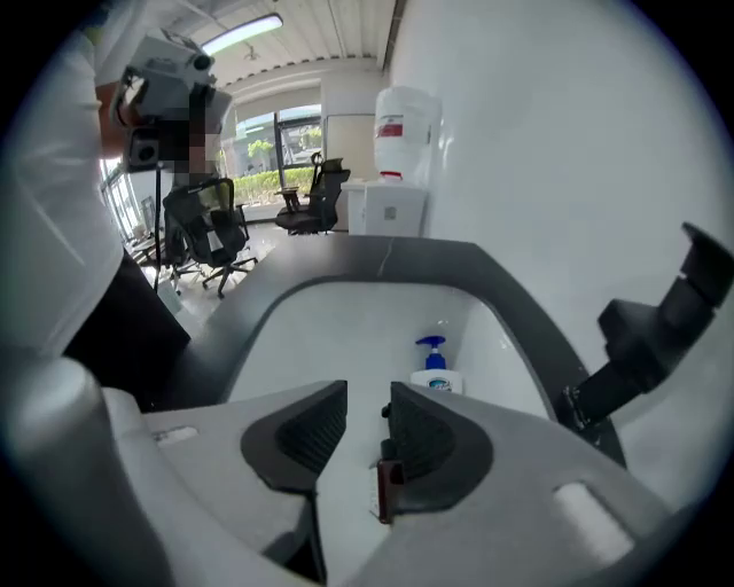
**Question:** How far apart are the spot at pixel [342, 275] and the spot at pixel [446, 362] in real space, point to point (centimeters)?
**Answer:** approx. 20.7 cm

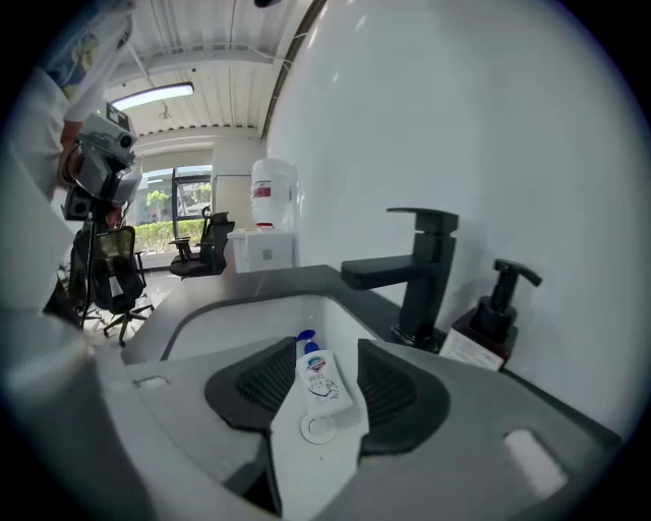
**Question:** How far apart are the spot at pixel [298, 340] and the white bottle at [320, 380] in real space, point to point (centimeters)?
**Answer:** approx. 11.0 cm

